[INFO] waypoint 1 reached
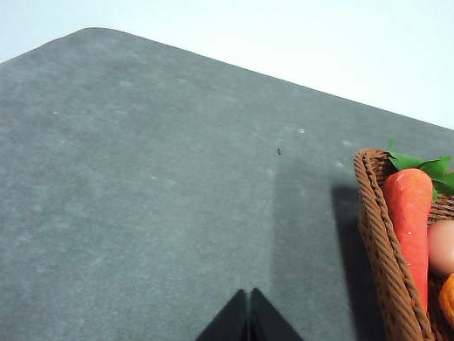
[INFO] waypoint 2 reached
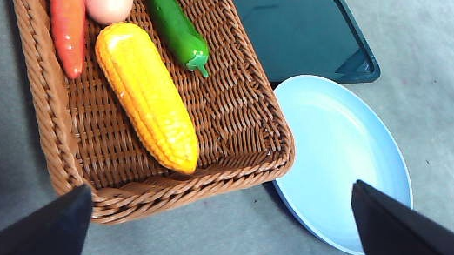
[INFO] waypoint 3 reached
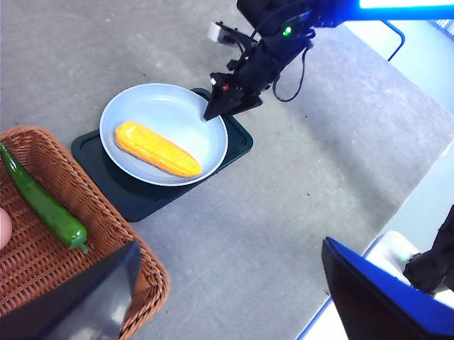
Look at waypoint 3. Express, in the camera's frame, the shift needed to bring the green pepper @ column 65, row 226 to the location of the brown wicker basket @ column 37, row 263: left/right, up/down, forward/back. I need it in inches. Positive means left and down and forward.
1.4, 1.8, 0.1

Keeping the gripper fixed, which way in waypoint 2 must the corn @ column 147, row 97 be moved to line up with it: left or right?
right

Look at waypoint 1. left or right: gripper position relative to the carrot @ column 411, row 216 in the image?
left

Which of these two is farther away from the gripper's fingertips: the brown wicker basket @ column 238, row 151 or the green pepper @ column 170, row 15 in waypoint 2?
green pepper

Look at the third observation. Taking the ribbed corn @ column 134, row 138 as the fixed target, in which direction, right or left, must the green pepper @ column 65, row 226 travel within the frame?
right

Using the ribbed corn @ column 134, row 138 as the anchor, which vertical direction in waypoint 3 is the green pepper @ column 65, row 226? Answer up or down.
down

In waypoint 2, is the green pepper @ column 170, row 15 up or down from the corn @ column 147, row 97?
up

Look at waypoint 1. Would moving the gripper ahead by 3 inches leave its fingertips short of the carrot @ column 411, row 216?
yep

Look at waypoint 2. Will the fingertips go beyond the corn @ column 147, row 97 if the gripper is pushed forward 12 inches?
yep

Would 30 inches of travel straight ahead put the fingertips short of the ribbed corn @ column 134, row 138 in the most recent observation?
nope

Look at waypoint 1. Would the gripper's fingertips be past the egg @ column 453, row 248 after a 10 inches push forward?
yep

